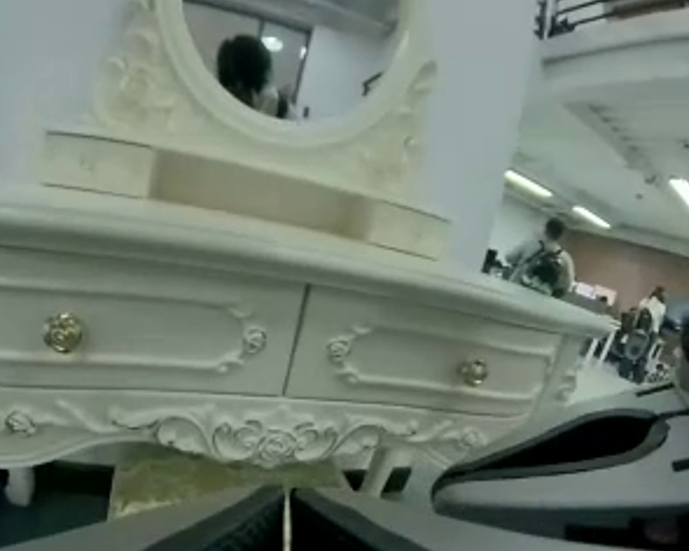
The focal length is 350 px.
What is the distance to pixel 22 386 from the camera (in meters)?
0.208

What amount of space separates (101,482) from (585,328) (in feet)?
3.413

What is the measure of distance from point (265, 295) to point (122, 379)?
146mm

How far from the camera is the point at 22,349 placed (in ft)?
0.670

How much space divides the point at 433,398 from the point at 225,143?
549 mm

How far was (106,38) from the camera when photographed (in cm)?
51.5

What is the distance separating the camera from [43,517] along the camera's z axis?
1.687 feet

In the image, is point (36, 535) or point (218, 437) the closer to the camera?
point (218, 437)

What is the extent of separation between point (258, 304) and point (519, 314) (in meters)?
0.282

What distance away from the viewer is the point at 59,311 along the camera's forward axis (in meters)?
0.217

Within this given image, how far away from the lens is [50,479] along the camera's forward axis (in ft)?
1.936

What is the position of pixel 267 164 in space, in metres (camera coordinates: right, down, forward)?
(-0.143, -0.215, 0.655)

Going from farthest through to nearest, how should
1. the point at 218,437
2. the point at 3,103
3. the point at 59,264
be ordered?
the point at 3,103 → the point at 218,437 → the point at 59,264

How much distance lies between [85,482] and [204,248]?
834 mm

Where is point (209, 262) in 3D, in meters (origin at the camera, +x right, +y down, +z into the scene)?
(-0.106, -0.012, 0.264)

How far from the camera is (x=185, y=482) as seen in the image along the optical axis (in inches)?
14.70

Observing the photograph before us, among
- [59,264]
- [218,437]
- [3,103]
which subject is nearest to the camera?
[59,264]

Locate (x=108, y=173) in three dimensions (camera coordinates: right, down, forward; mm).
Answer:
(-342, -160, 445)

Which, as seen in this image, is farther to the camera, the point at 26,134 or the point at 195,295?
the point at 26,134

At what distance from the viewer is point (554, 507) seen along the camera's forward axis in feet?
0.283

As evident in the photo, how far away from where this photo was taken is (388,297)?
0.339 m

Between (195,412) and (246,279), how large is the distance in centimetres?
13.5

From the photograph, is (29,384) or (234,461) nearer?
(29,384)
